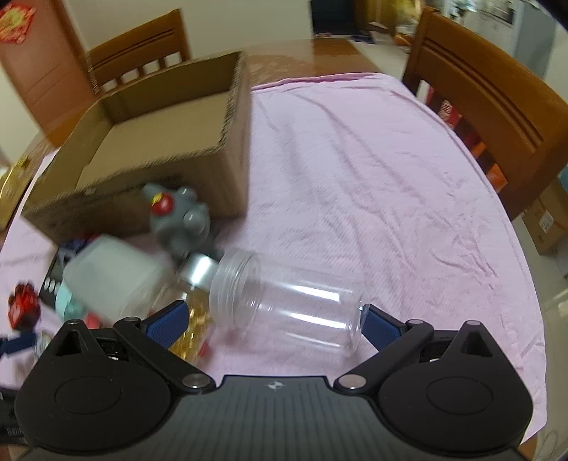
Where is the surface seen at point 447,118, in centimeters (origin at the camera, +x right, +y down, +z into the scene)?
(31.8, -23.3, 37.6)

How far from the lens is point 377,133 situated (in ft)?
0.870

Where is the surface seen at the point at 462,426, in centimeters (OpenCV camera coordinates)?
(3.8, 3.7, 3.4)

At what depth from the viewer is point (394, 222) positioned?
0.207 meters

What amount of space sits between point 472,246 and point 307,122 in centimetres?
22.5

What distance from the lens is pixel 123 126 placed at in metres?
0.348

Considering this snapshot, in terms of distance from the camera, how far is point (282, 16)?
1412 mm

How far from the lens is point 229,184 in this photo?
7.70 inches

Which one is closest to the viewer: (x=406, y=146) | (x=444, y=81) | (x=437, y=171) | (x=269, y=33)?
(x=437, y=171)

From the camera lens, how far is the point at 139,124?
1.116 ft

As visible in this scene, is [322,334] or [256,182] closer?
[322,334]

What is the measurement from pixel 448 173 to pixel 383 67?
8.018 feet

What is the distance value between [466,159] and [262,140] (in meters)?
0.242

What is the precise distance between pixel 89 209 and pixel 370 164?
0.891 feet

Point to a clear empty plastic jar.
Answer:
[288, 306]

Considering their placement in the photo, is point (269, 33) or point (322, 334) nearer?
point (322, 334)

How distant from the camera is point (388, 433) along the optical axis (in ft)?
0.125

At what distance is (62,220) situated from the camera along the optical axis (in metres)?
0.203
